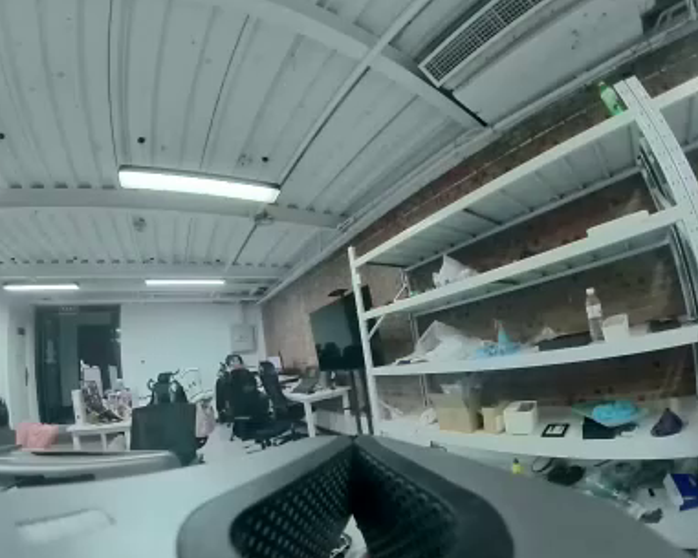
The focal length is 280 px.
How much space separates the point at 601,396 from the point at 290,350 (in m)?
4.30

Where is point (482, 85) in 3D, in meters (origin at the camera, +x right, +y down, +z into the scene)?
(0.747, -1.119, 1.308)

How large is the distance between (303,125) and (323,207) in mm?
1264

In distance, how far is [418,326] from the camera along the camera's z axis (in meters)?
2.27

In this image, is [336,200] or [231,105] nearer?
[231,105]

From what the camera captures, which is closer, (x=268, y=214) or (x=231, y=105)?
(x=231, y=105)

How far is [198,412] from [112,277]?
260.6cm

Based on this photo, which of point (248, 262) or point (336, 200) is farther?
point (248, 262)

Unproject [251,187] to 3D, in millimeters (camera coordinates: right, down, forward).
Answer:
(-701, -667, 1904)

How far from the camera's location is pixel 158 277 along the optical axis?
3.67 meters

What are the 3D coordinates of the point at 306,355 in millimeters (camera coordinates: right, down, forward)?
(-650, 1174, 4082)

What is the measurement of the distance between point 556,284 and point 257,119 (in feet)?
7.28

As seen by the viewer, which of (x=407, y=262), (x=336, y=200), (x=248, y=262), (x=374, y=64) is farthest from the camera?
(x=248, y=262)

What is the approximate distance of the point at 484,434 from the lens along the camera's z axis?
1204 millimetres

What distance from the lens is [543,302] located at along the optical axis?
1.47 m

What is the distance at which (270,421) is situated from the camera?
2.76 meters

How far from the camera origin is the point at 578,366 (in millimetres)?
1264

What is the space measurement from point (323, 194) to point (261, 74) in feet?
4.92

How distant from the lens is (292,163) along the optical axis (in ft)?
7.42

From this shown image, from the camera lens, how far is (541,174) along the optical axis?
1101mm

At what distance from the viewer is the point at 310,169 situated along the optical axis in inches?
94.89

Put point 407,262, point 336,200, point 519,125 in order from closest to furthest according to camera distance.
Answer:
point 519,125, point 407,262, point 336,200

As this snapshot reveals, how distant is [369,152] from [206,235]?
226.6cm
